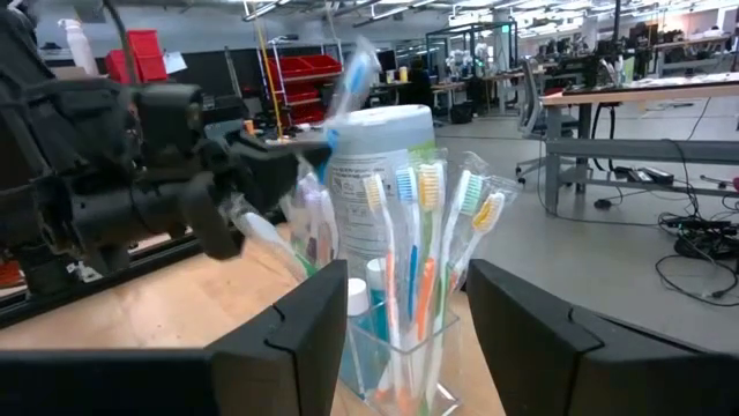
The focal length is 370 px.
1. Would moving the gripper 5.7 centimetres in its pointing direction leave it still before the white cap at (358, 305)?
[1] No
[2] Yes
[2]
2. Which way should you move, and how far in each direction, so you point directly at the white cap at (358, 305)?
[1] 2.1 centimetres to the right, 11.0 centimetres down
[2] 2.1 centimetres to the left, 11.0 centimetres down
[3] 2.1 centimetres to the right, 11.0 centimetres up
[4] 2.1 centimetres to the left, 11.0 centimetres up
[2]
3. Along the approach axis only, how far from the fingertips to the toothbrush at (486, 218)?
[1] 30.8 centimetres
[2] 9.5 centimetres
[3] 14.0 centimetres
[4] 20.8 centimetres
[3]
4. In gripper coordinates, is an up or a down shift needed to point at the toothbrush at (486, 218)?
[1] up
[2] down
[2]
